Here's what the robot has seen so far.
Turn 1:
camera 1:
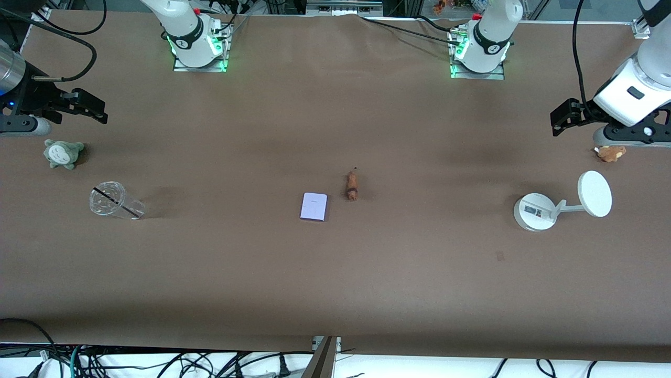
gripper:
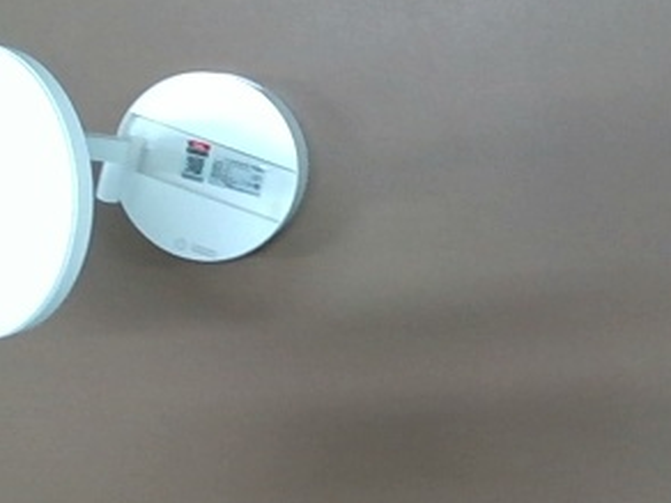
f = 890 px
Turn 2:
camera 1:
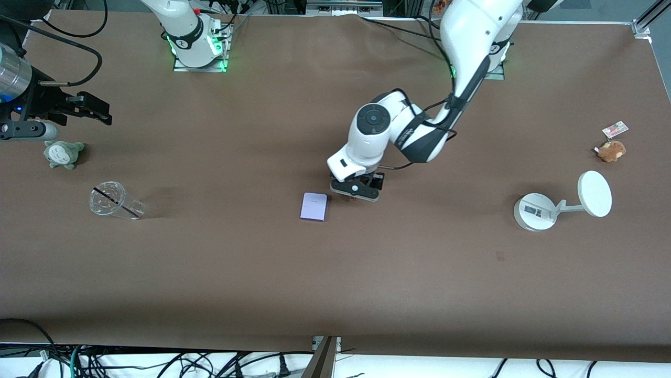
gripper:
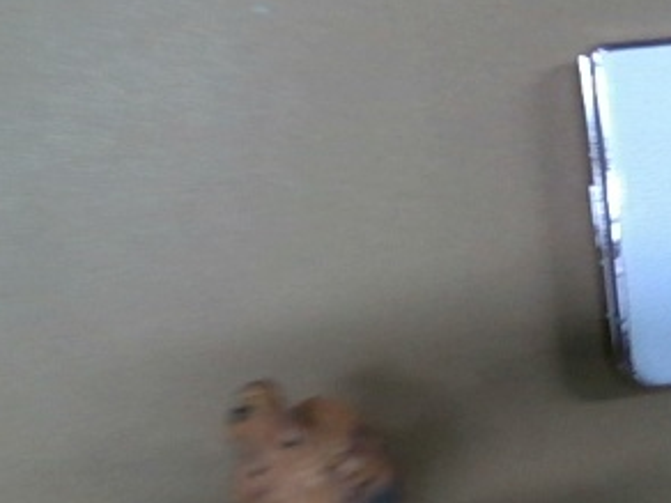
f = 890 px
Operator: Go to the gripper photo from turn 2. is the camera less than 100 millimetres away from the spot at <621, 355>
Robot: No
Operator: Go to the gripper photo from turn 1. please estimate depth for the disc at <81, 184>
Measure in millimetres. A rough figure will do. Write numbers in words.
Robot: Three hundred thirty millimetres
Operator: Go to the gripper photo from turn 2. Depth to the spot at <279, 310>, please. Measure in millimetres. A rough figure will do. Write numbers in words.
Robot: Two hundred thirty-five millimetres
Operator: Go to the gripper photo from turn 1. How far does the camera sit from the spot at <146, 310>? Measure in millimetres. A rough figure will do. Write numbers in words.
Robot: Six hundred twelve millimetres
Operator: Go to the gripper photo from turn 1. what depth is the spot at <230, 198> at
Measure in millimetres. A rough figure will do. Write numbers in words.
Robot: Five hundred fifty-nine millimetres
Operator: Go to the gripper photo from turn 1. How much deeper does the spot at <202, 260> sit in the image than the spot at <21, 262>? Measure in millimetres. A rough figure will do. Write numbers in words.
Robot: Two hundred twenty-one millimetres
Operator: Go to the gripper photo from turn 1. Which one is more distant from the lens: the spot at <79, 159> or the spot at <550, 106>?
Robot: The spot at <550, 106>
